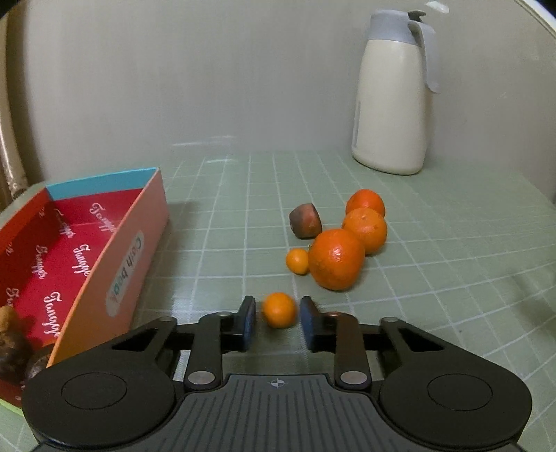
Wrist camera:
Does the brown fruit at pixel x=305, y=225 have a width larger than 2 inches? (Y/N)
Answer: N
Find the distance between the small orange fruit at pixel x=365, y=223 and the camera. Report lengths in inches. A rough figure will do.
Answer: 8 inches
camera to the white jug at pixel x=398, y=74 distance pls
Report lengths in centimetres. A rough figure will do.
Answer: 28 centimetres
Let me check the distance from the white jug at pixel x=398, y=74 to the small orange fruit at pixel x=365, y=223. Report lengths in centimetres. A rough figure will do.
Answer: 25 centimetres
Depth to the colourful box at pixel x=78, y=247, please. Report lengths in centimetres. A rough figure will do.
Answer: 22 centimetres
